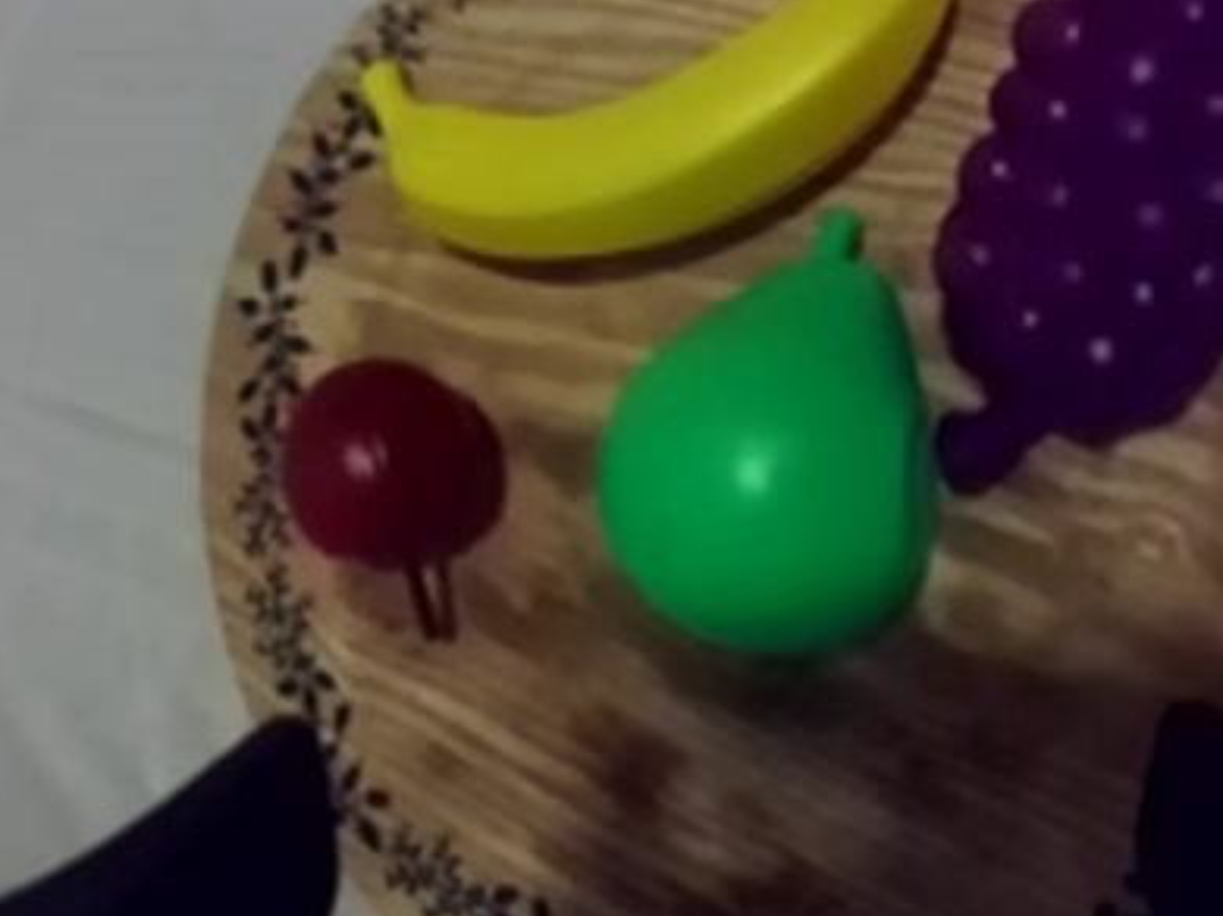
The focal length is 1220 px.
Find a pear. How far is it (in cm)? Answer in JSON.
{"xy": [766, 440], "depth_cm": 22.2}
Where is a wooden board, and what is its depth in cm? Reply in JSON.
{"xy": [760, 867], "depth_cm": 28.3}
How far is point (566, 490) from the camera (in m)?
0.307
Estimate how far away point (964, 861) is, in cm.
26.7
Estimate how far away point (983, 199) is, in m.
0.226
